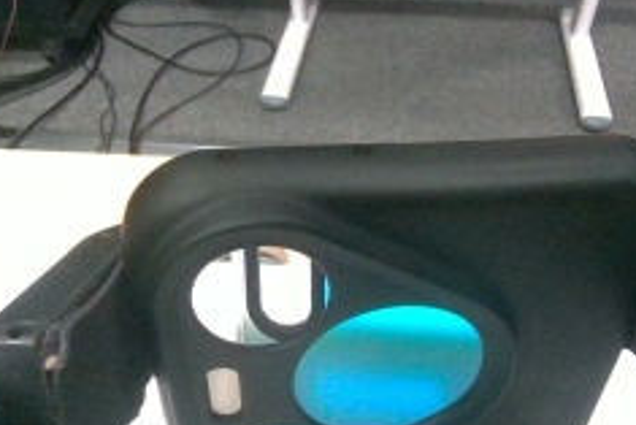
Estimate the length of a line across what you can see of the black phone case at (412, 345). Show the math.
Physical size ~ 7.0 cm
Edges: (158, 355), (629, 338)
Size in pixels = sqrt((629 - 158)**2 + (355 - 338)**2) = 471 px
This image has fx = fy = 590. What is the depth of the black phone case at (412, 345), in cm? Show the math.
Distance = focal length * physical size / size in pixels = 590 * 7.0 / 471 = 8.8 cm
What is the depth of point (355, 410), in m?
0.090
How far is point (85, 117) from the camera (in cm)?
142.1
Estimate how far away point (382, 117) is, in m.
1.397
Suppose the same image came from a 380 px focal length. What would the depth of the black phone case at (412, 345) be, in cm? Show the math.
Distance = focal length * physical size / size in pixels = 380 * 7.0 / 471 = 5.6 cm
